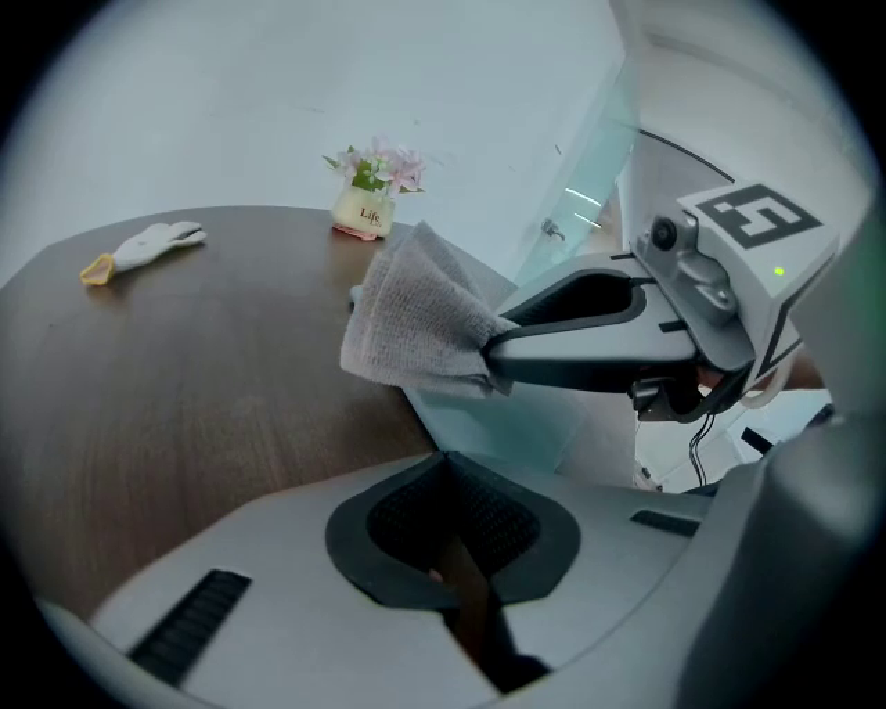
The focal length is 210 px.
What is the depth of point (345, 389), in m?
0.128
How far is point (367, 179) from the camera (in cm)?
29.8
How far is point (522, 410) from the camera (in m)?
0.158
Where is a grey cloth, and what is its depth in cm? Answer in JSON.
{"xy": [420, 328], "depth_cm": 9.2}
